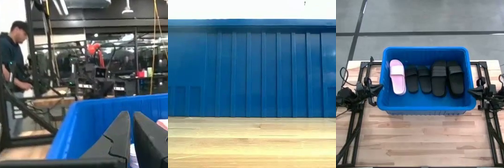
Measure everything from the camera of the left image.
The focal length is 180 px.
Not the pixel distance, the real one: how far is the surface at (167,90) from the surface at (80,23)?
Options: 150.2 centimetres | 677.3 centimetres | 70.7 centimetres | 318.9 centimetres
318.9 centimetres
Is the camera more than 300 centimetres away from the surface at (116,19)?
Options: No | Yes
Yes
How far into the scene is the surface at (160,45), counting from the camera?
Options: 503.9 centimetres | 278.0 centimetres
503.9 centimetres
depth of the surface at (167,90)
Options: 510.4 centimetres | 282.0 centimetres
510.4 centimetres
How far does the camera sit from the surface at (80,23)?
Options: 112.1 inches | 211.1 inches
211.1 inches
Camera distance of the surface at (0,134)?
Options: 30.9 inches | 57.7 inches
30.9 inches
